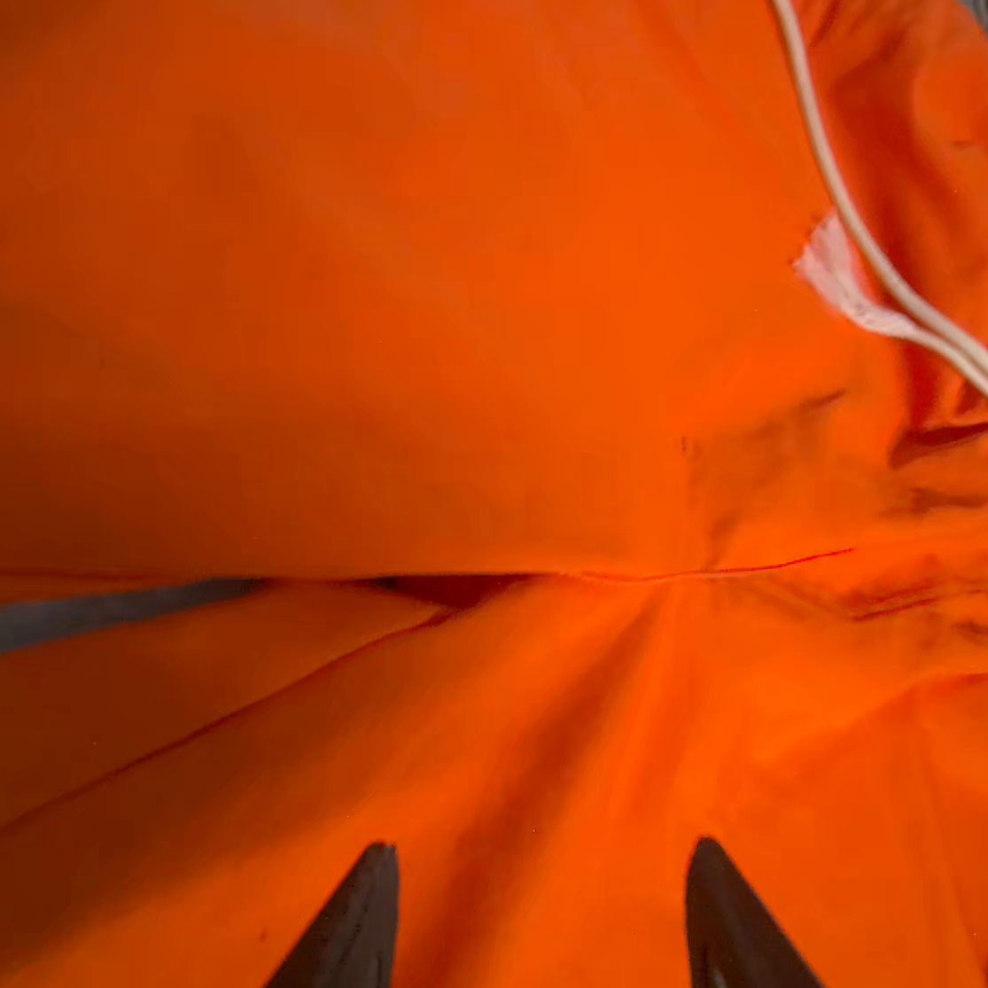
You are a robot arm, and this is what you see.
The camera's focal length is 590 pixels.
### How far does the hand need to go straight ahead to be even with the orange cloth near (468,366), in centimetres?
10.8 centimetres

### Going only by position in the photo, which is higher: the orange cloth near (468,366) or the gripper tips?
the orange cloth near (468,366)

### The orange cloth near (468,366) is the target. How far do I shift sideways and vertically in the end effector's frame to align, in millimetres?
21 millimetres left, then 52 millimetres up

